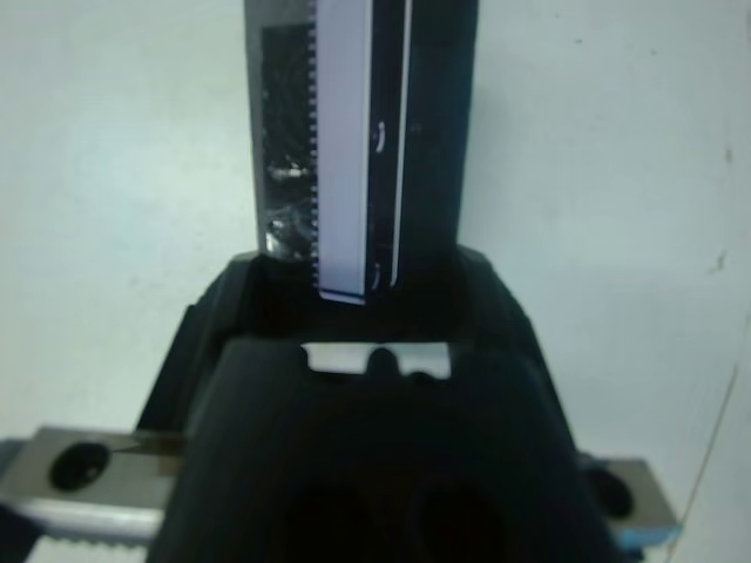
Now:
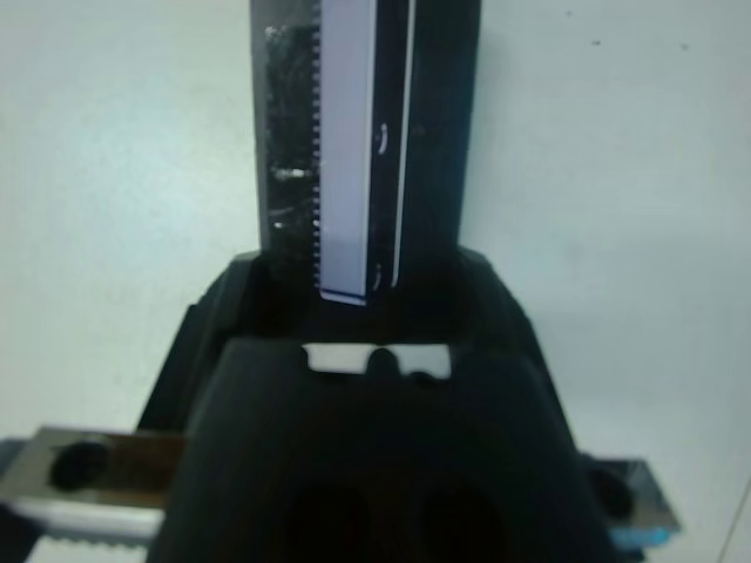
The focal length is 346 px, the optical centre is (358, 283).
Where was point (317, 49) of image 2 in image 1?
moved
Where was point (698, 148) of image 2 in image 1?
[659, 126]
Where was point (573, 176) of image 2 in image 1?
[551, 135]
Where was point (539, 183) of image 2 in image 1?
[523, 138]
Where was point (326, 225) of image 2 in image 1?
moved
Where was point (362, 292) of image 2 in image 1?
moved
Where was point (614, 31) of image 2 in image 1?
[593, 25]
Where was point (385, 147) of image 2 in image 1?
moved
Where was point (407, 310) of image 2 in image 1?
moved
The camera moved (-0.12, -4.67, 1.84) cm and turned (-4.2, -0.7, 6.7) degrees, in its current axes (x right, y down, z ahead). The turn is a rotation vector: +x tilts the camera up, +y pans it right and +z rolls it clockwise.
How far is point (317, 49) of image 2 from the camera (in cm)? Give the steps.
Same point in image 1: it moved, so can't triangulate
Estimated depth ≈ 8.0 cm
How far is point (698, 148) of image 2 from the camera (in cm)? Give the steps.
Same point in image 1: (659, 126)
Lens distortion: too large to triangulate
Estimated depth ≈ 12.9 cm
